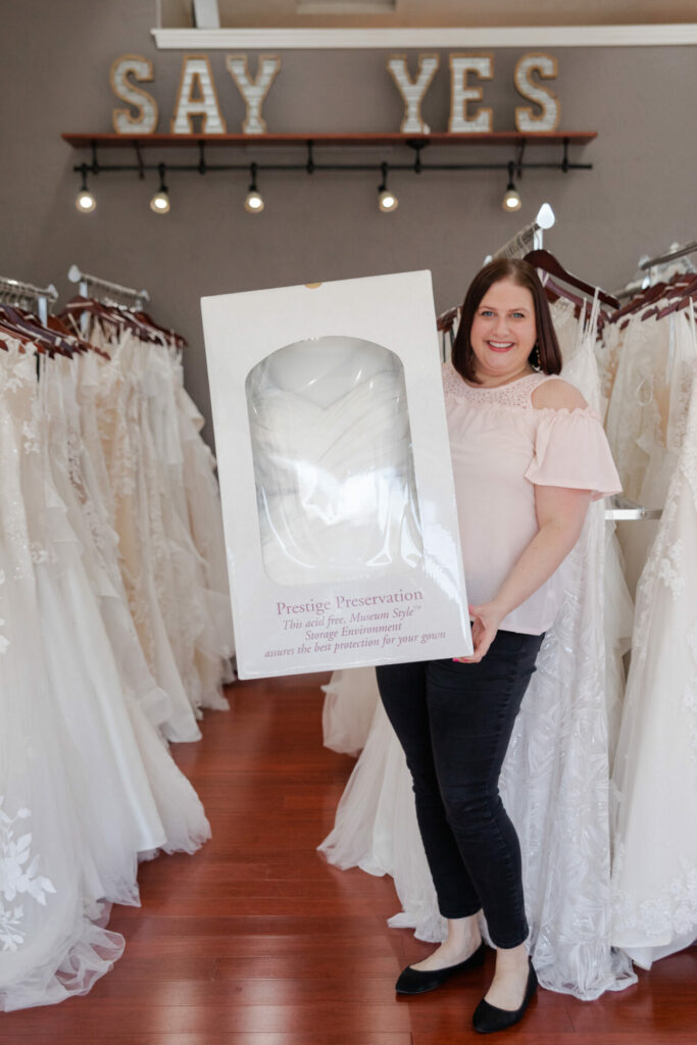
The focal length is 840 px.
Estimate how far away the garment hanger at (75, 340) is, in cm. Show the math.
Edges: (54, 315), (107, 359)
True size ≈ 23.9 cm
Size in the image = √((107 − 54)² + (359 − 315)²) = 69 px
Depth = focal length × true size ÷ size in the image = 840 × 23.9 ÷ 69 = 291.0 cm
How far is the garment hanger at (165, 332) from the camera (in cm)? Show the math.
Edges: (134, 313), (187, 347)
True size ≈ 31.6 cm
Size in the image = √((187 − 134)² + (347 − 313)²) = 63 px
Depth = focal length × true size ÷ size in the image = 840 × 31.6 ÷ 63 = 421.3 cm
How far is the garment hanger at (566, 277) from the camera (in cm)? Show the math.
Edges: (530, 251), (614, 309)
True size ≈ 23.4 cm
Size in the image = √((614 − 530)² + (309 − 251)²) = 102 px
Depth = focal length × true size ÷ size in the image = 840 × 23.4 ÷ 102 = 192.7 cm
